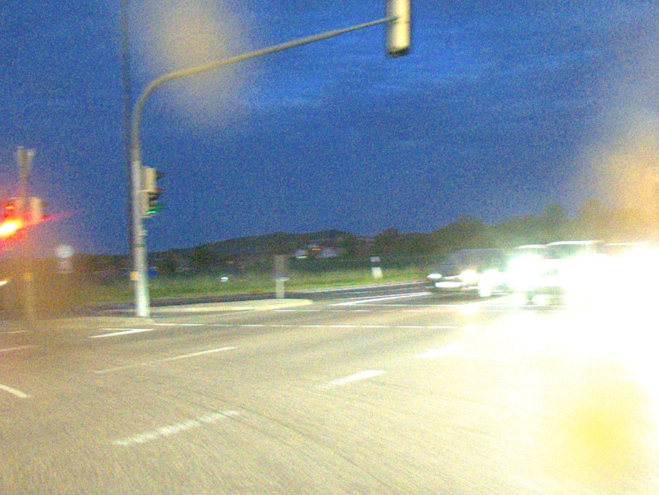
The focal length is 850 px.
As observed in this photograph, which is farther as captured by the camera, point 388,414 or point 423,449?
point 388,414

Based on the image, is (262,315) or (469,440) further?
(262,315)

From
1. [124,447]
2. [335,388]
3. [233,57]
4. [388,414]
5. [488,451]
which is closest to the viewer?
[488,451]

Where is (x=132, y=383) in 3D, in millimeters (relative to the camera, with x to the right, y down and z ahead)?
(-2473, 1628, 10840)

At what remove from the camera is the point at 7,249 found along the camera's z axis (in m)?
29.7

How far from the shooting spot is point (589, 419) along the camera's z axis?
24.7 feet

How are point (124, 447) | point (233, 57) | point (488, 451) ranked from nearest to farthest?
point (488, 451)
point (124, 447)
point (233, 57)

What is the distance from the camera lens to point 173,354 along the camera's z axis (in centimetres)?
1366

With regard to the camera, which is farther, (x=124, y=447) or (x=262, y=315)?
(x=262, y=315)

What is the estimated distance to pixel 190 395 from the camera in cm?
972

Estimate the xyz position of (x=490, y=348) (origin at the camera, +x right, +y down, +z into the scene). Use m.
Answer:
(2.50, 1.49, 13.09)

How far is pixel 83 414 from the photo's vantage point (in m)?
8.74

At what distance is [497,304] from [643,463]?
17.0m

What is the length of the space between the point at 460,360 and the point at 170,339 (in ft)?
20.5

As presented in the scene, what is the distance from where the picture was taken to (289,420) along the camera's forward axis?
8.07 m

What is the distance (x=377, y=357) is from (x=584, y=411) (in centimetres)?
502

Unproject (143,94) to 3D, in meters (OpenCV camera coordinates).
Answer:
(-4.41, -3.44, 20.47)

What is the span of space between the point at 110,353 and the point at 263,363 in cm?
322

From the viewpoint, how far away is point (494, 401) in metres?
8.69

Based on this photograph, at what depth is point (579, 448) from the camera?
6.50 metres

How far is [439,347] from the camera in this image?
1348cm

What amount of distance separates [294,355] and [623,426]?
6.78 metres

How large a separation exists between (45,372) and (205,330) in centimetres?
565
